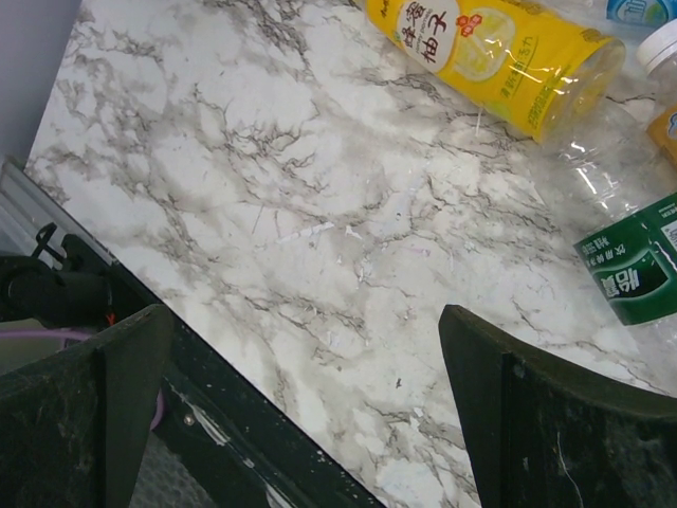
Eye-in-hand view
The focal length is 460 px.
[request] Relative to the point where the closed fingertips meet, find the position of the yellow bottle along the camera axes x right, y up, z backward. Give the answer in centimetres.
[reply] (12.5, 12.9, -11.1)
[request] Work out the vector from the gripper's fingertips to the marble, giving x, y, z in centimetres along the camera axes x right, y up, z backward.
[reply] (-2.1, 8.6, -27.1)
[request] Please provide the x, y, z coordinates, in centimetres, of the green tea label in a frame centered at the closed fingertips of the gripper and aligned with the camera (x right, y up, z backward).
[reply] (18.2, 1.5, -8.6)
